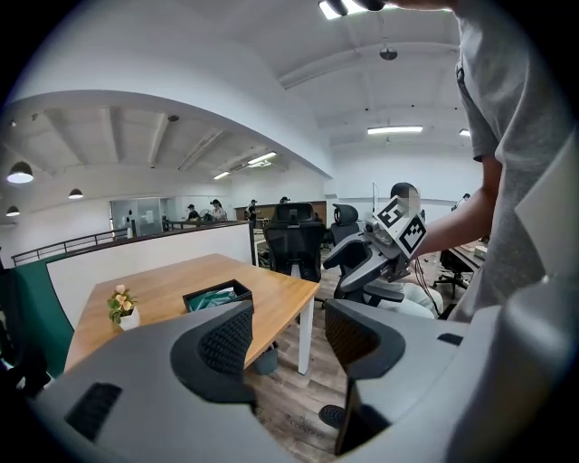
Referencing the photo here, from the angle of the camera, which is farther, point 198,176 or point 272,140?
point 198,176

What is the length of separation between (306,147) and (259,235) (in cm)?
216.1

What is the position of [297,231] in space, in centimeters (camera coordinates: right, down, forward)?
(6.5, -1.3, 110.2)

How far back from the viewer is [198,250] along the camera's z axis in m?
1.074

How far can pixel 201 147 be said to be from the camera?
3762 millimetres

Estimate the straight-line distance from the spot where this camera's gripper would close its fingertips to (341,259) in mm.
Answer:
207

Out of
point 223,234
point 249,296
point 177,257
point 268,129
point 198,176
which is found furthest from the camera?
point 198,176

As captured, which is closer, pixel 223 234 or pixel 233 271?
pixel 233 271

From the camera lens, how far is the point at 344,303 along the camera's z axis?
3.88 inches

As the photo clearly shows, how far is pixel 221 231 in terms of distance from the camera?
1.249 m

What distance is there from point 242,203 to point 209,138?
122.51 inches

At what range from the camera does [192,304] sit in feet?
1.151

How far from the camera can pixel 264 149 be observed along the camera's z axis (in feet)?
14.334

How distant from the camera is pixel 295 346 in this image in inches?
39.48

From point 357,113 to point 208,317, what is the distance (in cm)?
416.3

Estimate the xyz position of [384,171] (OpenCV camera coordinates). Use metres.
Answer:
(2.812, -1.823, 3.378)

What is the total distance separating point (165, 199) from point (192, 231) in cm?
565.0

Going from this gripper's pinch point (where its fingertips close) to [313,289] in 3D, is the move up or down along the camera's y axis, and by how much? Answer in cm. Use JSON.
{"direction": "down", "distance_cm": 20.8}

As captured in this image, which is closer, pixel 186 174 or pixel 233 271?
pixel 233 271

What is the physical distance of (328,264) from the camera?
284 millimetres

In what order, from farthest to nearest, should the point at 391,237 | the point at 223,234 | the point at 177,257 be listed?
the point at 223,234 → the point at 177,257 → the point at 391,237

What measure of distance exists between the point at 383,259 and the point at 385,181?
4444 mm

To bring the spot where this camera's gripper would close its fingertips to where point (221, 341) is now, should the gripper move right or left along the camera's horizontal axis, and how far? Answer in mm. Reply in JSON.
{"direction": "left", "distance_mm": 52}

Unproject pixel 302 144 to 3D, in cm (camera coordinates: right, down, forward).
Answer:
(28.1, -185.2, 255.7)

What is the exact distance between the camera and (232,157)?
4902 mm

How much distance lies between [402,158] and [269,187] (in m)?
4.944

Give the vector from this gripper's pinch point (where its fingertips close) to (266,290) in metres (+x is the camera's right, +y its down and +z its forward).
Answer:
(-0.112, 0.215, 0.487)
